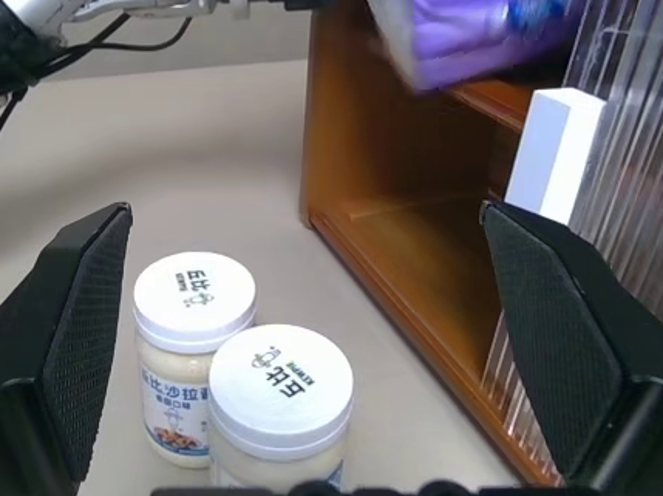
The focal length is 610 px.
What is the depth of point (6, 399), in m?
0.066
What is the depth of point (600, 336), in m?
0.072
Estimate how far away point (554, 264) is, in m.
0.084
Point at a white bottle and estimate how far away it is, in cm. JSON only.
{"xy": [195, 297], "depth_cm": 26.4}
